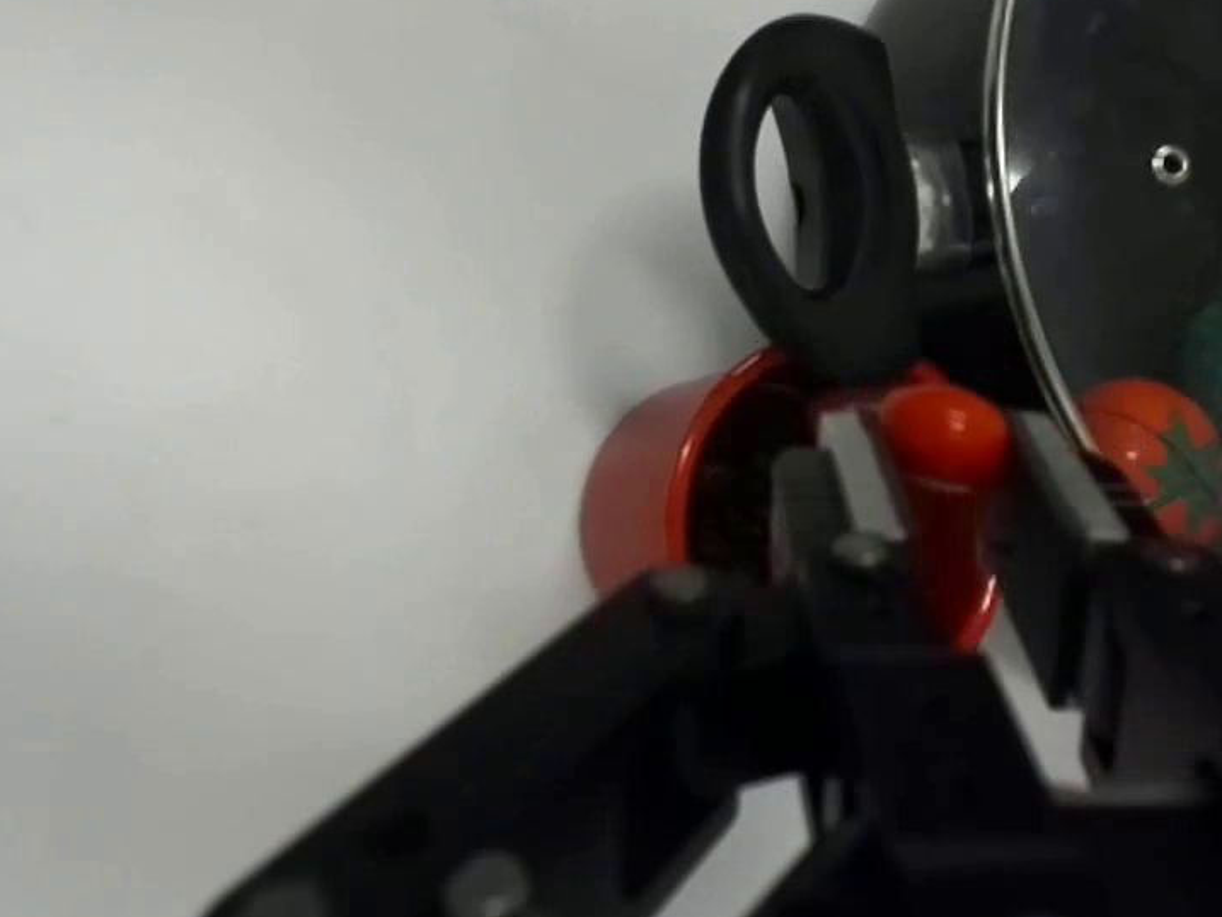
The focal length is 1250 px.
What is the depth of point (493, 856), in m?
0.088
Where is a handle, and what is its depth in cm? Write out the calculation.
Position in the image: (806, 72)
Opposite edges: (803, 15), (812, 372)
Span in pixels = sqrt((812 - 803)^2 + (372 - 15)^2) = 357 px
Actual span ≈ 7.6 cm
Depth = focal length * actual span / span in pixels = 1250 * 7.6 / 357 = 26.6 cm
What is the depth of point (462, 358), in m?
0.342
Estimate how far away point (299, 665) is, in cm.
31.8
